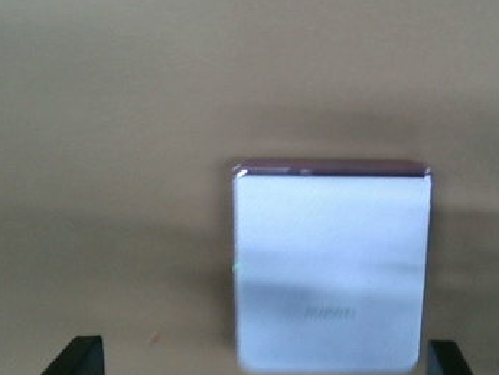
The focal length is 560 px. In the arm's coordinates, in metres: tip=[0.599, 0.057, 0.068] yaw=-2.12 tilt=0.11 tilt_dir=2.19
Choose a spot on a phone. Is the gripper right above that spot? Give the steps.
Phone: at (329, 267)
Where the gripper would land: (284, 272)
Offset right in the picture ≈ 0.017 m
Offset up in the picture ≈ 0.002 m
Picture right, in the arm's axes = (cos(yaw), sin(yaw)) = (cos(-2.12), sin(-2.12)) = (-0.522, -0.853)
Picture up, in the arm's axes = (-sin(yaw), cos(yaw)) = (0.853, -0.522)
Move = offset right × picture right + offset up × picture up = 0.017 × (-0.522, -0.853) + 0.002 × (0.853, -0.522) = (-0.007, -0.016) m
New position = tip + move = (0.599, 0.057) + (-0.007, -0.016) = (0.592, 0.041) m
Distance to move = √((-0.007)² + (-0.016)²) = 0.017 m
Lined up (within 0.02 m)? 0.017 < 0.02, so yes
